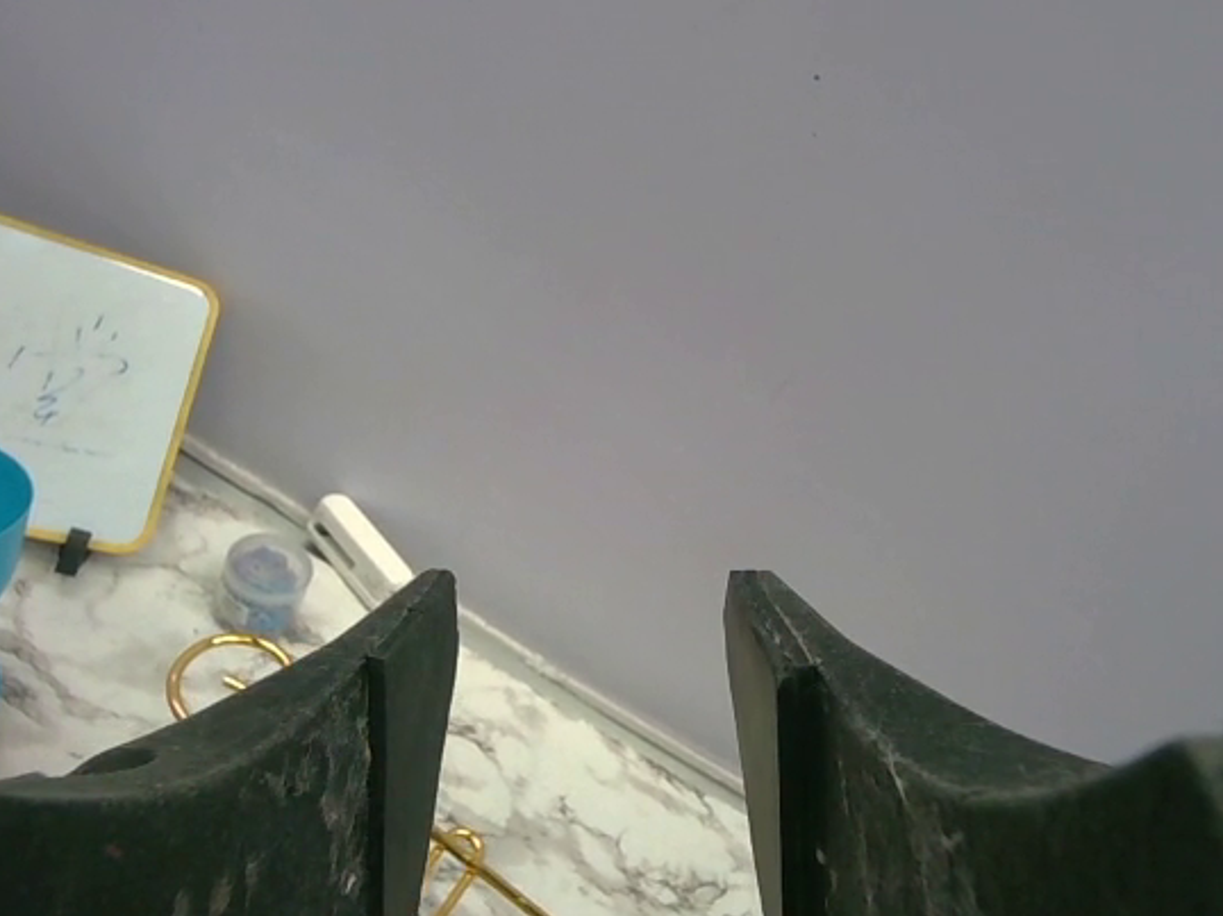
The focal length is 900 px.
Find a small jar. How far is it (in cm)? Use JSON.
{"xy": [269, 571], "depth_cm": 62.8}
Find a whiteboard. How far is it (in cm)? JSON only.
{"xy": [51, 346], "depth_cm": 61.2}
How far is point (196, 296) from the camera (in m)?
0.66
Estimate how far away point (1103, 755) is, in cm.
68.7
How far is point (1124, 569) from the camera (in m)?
0.60
